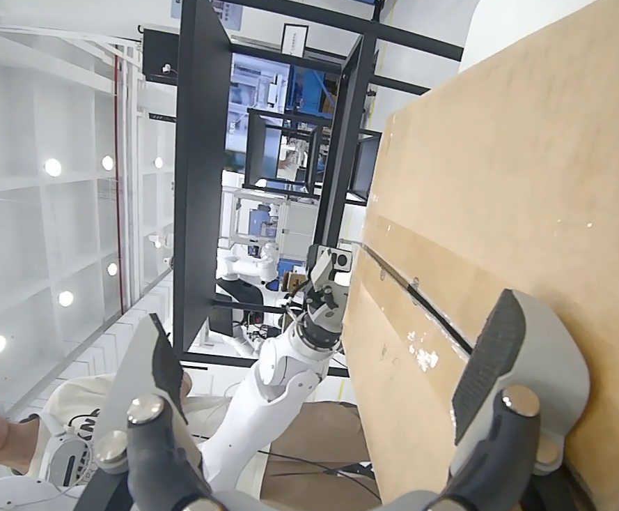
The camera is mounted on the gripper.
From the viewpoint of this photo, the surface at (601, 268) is 2.8 inches away.
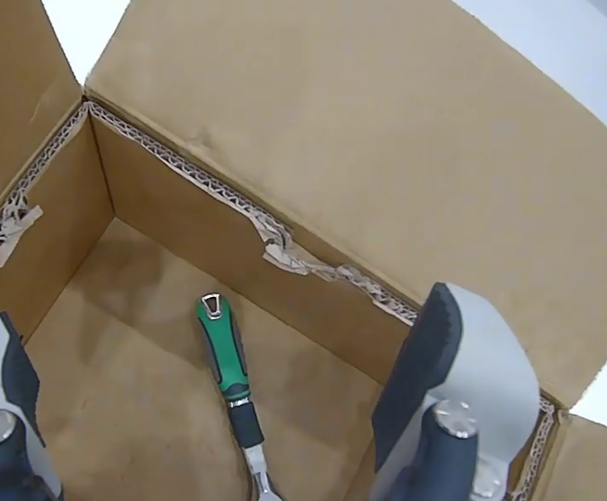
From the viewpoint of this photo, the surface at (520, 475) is 9.5 inches away.
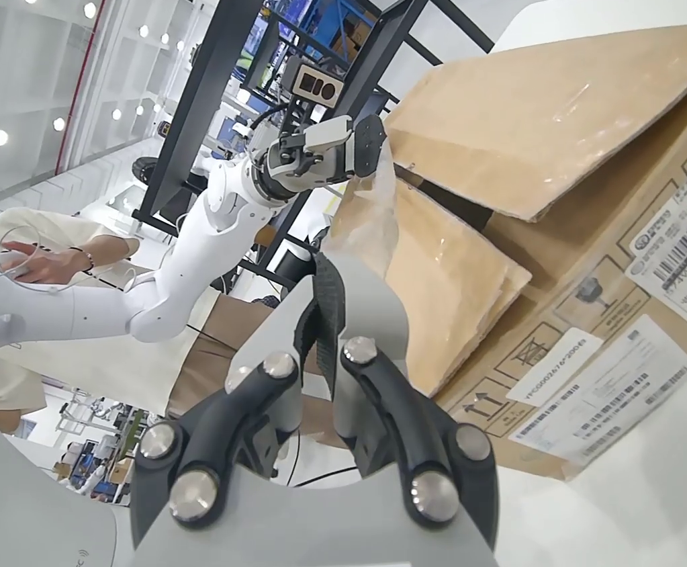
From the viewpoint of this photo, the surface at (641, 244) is 5.6 inches away.
